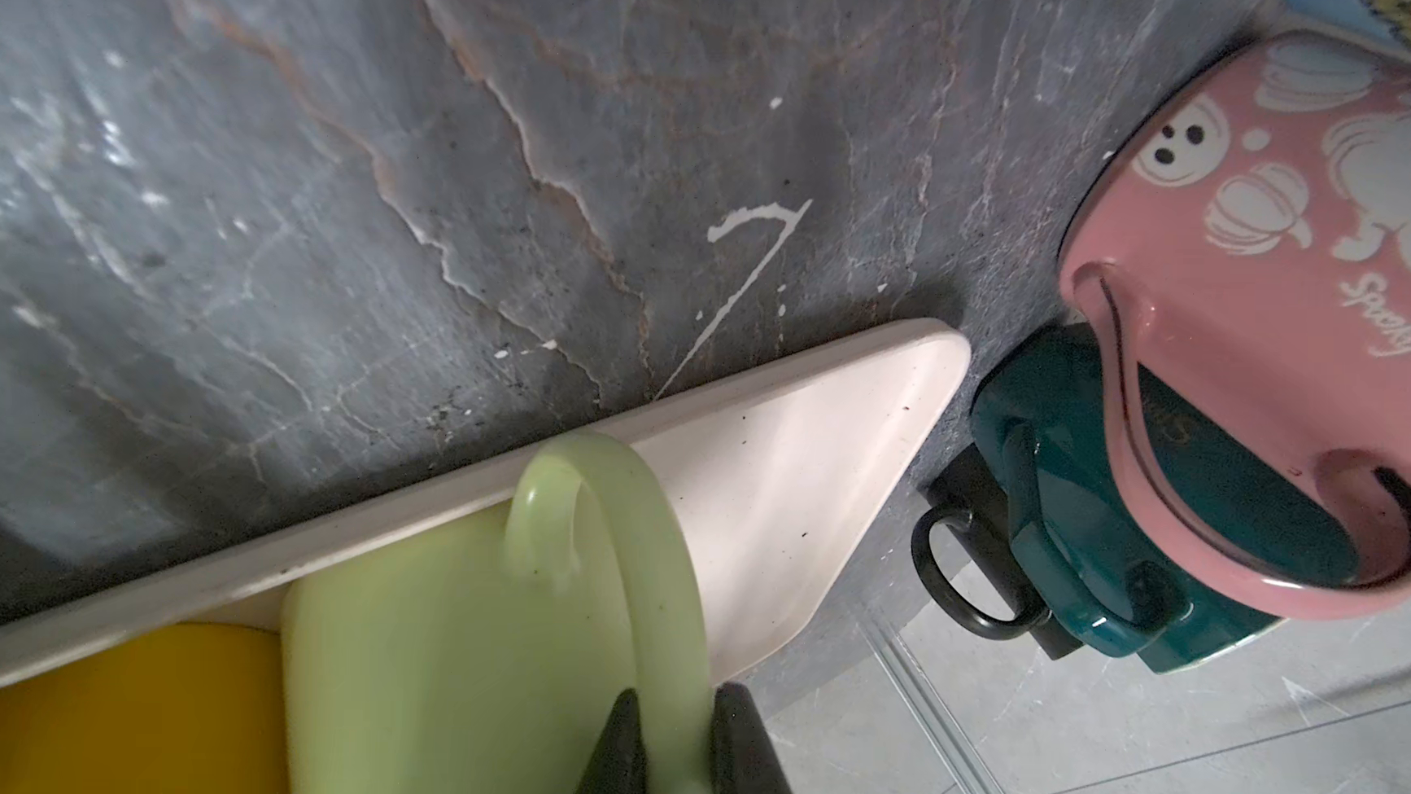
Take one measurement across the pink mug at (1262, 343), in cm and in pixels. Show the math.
Physical span ~ 13.6 cm
Edge pixels: (1262, 41), (1262, 609)
Span in the image = 609 - 41 = 568 px
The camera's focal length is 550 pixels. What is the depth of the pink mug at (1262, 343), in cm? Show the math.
Distance = focal length * physical span / span in the image = 550 * 13.6 / 568 = 13.2 cm
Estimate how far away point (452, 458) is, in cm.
12.0
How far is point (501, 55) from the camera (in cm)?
7.4
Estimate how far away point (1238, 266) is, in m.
0.14
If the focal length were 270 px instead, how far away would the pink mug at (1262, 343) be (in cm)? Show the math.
Distance = focal length * physical span / span in the image = 270 * 13.6 / 568 = 6.5 cm
